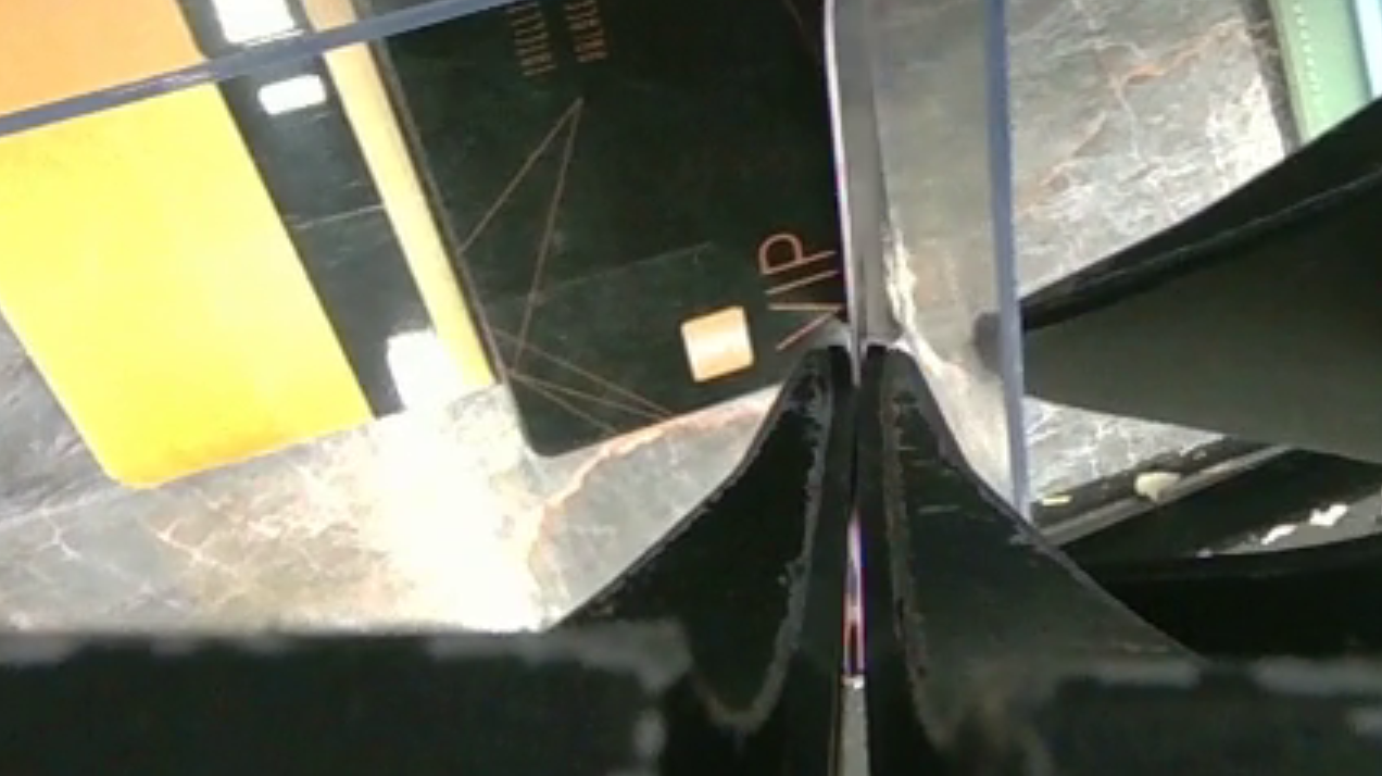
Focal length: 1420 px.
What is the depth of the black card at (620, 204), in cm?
17.4
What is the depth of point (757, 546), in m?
0.092
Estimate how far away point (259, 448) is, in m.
0.204
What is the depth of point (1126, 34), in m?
0.215
